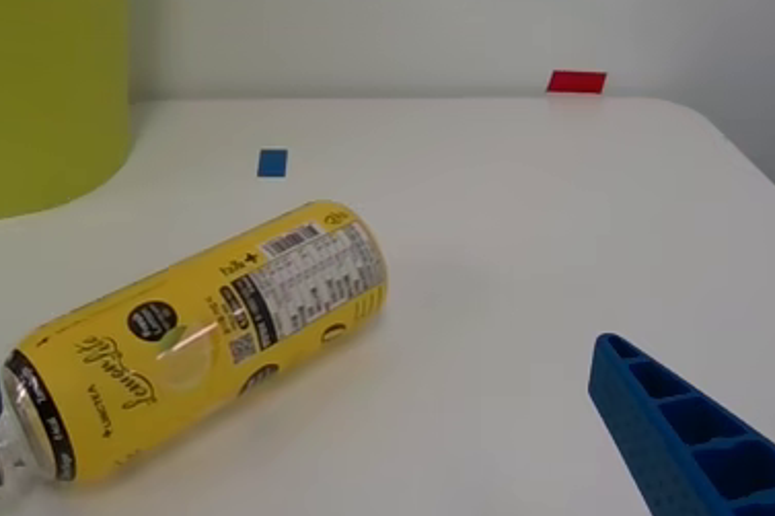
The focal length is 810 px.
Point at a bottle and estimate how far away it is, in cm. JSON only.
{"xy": [93, 391], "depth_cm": 29.7}
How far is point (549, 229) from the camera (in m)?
0.486
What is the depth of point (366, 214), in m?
0.499
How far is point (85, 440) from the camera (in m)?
0.295
